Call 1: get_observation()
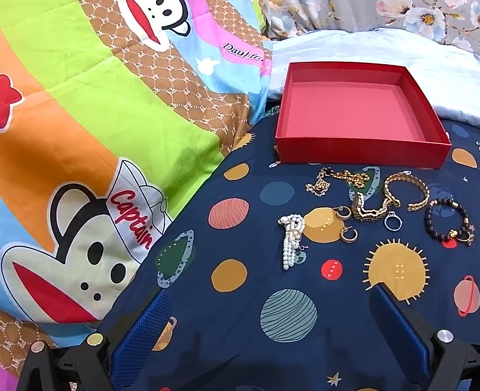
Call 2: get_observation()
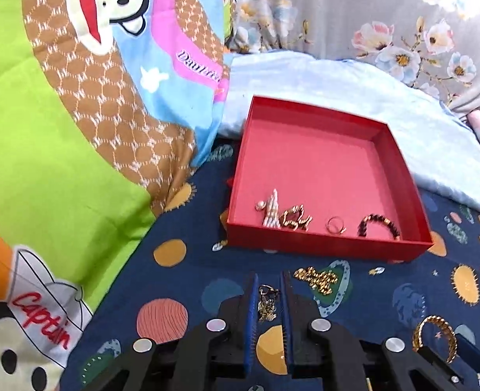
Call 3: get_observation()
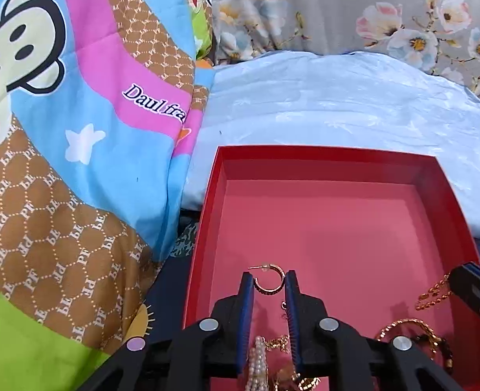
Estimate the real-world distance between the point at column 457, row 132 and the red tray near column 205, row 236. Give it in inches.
23.4 in.

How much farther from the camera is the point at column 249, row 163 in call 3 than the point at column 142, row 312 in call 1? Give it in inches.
6.3 in.

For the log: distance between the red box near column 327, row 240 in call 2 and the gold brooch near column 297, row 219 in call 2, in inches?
2.1 in.

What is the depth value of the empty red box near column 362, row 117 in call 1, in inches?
13.7 in.

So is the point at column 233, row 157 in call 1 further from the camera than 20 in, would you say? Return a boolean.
False

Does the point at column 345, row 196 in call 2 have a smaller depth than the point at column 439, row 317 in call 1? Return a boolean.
False

